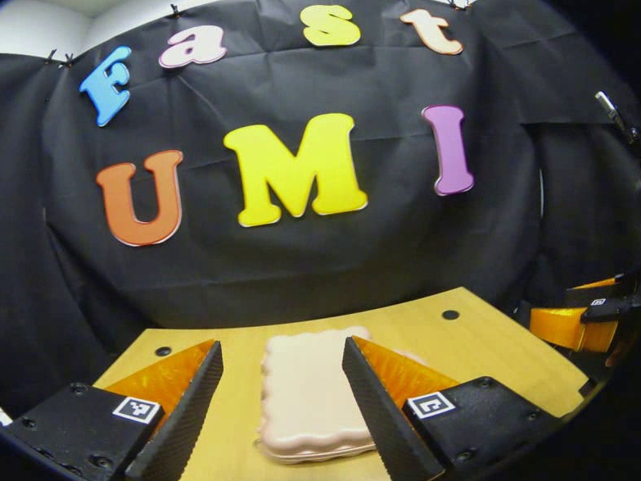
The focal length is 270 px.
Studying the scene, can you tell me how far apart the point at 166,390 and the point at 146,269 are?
2.390 feet

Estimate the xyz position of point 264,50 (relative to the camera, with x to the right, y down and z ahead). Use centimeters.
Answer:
(-13.3, -60.7, 53.0)

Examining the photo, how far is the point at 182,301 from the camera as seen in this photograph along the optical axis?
67.9 centimetres

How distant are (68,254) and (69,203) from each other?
0.650 ft

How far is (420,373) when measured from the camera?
0.329 ft

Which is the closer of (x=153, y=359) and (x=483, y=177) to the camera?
(x=153, y=359)

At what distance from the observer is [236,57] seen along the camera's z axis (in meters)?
0.53

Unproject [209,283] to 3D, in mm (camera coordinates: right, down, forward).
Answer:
(-308, 143, 673)

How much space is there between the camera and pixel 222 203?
24.60 inches

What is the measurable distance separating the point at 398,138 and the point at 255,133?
1.228 feet

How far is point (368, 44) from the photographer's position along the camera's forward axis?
1.785 feet

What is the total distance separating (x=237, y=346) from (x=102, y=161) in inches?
29.79

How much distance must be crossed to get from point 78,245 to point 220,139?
62.2 centimetres

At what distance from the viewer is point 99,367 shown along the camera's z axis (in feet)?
1.89

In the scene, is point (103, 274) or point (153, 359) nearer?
point (153, 359)

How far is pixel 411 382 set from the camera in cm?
9.4

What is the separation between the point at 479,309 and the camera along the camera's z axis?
0.63 meters

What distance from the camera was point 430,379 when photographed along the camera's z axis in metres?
0.09

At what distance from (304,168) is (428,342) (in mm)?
573

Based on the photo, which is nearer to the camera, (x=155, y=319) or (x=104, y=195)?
(x=104, y=195)

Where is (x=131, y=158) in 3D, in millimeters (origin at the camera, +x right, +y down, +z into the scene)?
(-544, -272, 572)
